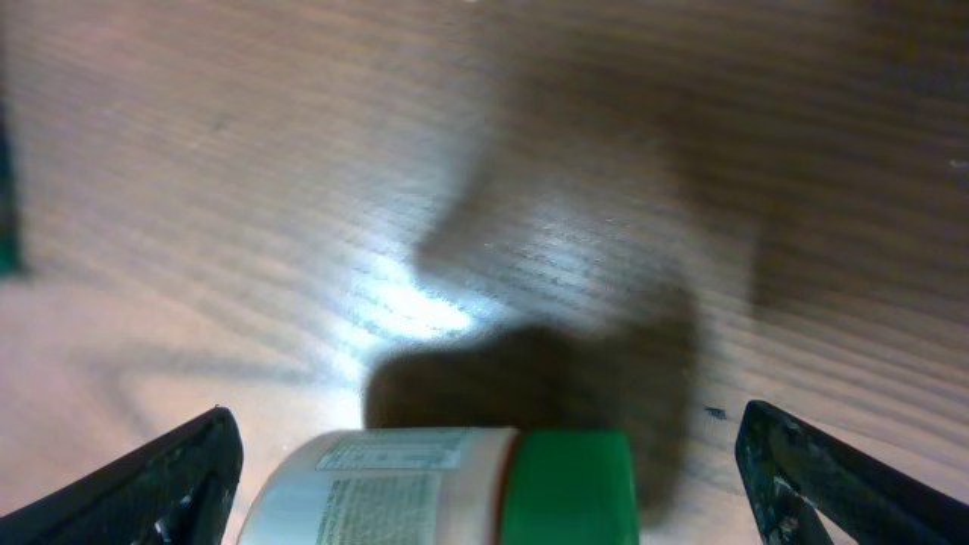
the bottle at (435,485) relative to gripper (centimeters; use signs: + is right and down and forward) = [-0.9, 1.1, 0.1]
